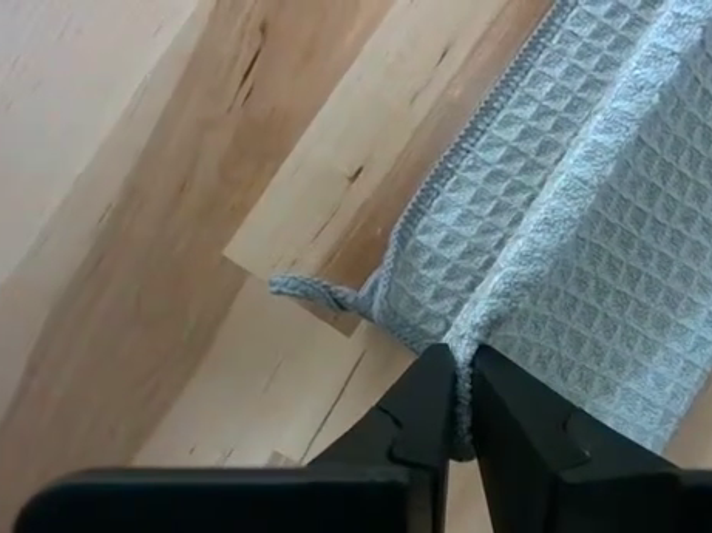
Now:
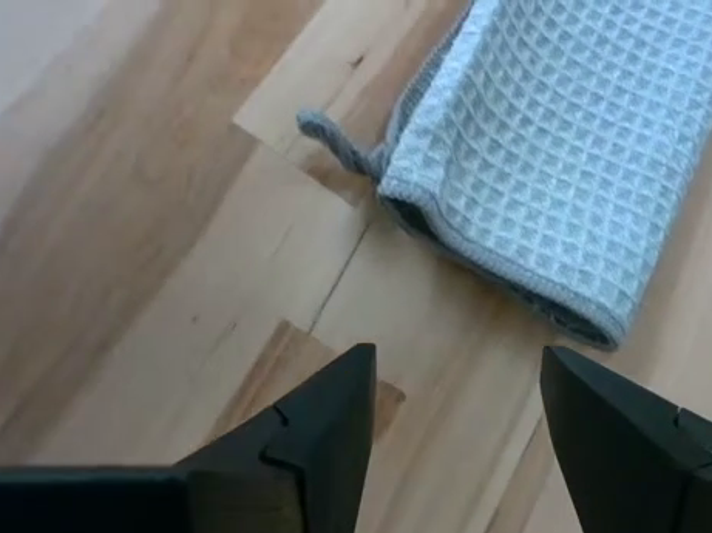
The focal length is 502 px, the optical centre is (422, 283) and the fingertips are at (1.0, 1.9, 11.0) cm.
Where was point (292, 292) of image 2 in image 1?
[284, 422]
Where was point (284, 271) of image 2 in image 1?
[278, 399]
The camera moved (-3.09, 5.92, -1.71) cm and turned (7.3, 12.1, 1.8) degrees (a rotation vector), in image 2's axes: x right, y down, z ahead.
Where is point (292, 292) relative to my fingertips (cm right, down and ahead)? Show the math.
Same point in image 1: (284, 422)
Lens distortion: small
Corrected for the turn = (284, 422) rotated by (-7.3, -12.1, -1.8) degrees = (157, 517)
Shift in y = 517 - 292 = 225 px
Pixels from centre = 517 - 283 = 234 px
Depth = (focal length * move down - pixels from centre * move ahead) / shift = (502 * 5.92 - 234 * (-1.71)) / 225 = (2971.84 - (-400.14)) / 225 = 3371.98 / 225 = 15.0 cm
Right of the camera = (x - centre x) * depth / focal length = (292 - 422) * 15.0 / 502 = -3.9 cm
Down from the camera = (y - centre y) * depth / focal length = (292 - 283) * 15.0 / 502 = 0.3 cm
From the fingertips = (right, down, depth) - fingertips = (-3.9, 0.3, 15.0) - (1.0, 1.9, 11.0) = (-4.9, -1.6, 4.0) cm
Would closing now pinch that exact spot? no
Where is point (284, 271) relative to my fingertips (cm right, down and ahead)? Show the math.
Same point in image 1: (278, 399)
Lens distortion: small
Corrected for the turn = (278, 399) rotated by (-7.3, -12.1, -1.8) degrees = (150, 490)
Shift in y = 490 - 271 = 219 px
Pixels from centre = 490 - 283 = 207 px
Depth = (focal length * move down - pixels from centre * move ahead) / shift = (502 * 5.92 - 207 * (-1.71)) / 219 = (2971.84 - (-353.97)) / 219 = 3325.81 / 219 = 15.2 cm
Right of the camera = (x - centre x) * depth / focal length = (284 - 422) * 15.2 / 502 = -4.2 cm
Down from the camera = (y - centre y) * depth / focal length = (271 - 283) * 15.2 / 502 = -0.4 cm
From the fingertips = (right, down, depth) - fingertips = (-4.2, -0.4, 15.2) - (1.0, 1.9, 11.0) = (-5.2, -2.3, 4.2) cm
Would closing now pinch that exact spot? no
